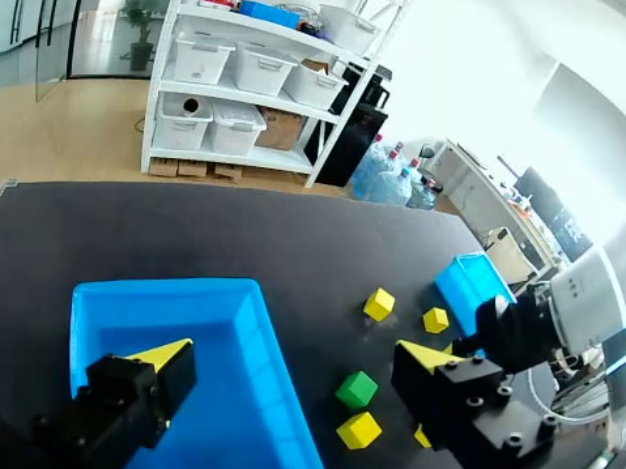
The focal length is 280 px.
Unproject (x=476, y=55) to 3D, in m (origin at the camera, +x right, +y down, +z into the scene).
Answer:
(1.819, -1.958, 2.136)

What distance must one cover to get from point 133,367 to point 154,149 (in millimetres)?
1589

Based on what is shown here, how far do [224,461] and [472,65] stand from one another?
11.297ft

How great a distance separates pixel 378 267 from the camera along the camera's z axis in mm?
465

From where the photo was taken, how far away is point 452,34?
193.0cm

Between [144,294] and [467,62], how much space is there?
130.09 inches

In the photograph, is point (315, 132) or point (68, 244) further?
point (315, 132)

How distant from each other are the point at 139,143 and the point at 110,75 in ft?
5.148

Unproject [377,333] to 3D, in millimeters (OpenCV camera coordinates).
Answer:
(91, 138, 361)

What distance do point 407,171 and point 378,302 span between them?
1691mm

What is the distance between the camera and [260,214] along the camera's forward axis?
424 mm

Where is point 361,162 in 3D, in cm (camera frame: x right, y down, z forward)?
(38.4, -56.5, 209.4)

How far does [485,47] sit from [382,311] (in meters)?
3.322

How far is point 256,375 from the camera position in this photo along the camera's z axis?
0.233m

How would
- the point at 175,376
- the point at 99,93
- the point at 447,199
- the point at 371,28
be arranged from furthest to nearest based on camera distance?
the point at 447,199 > the point at 99,93 > the point at 371,28 > the point at 175,376

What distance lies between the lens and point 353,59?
1.318 m

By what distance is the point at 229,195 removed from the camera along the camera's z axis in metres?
0.424

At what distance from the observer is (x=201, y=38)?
1161mm

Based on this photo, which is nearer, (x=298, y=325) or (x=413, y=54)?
(x=298, y=325)

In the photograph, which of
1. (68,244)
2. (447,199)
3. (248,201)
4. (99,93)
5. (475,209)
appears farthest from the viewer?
(447,199)

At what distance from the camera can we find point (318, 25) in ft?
4.085

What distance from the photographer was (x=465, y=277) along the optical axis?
451mm

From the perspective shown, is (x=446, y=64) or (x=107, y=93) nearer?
(x=107, y=93)
